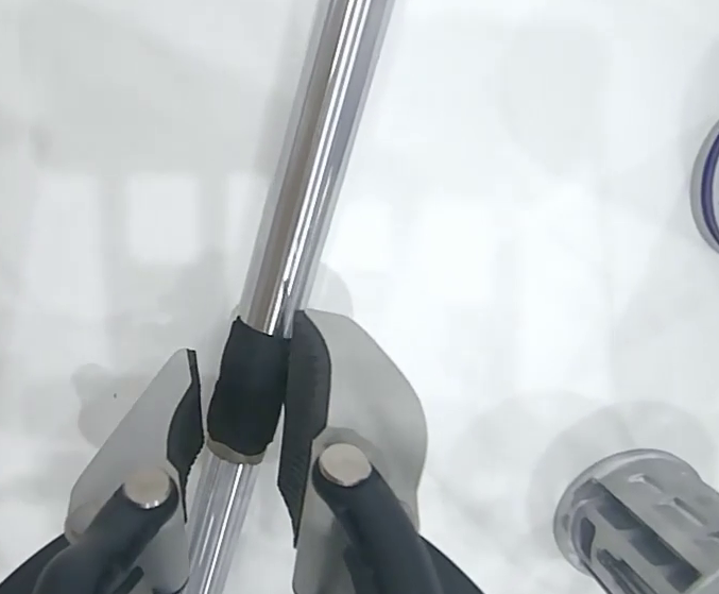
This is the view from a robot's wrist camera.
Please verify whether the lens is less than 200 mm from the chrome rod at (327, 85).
yes
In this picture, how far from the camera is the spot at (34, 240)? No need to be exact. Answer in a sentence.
Looking through the camera, the spot at (34, 240) is about 126 mm away.
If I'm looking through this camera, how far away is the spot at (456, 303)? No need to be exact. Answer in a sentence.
The photo places the spot at (456, 303) at a depth of 148 mm.
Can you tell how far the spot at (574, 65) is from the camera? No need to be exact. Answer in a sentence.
The spot at (574, 65) has a depth from the camera of 139 mm.
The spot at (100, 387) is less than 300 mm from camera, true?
yes
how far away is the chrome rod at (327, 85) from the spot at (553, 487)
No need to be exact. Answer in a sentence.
Going straight from the spot at (553, 487) to the chrome rod at (327, 85) covers 133 mm.
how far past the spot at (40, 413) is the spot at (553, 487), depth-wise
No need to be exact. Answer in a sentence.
Relative to the camera, the spot at (553, 487) is deeper than the spot at (40, 413) by 30 mm.
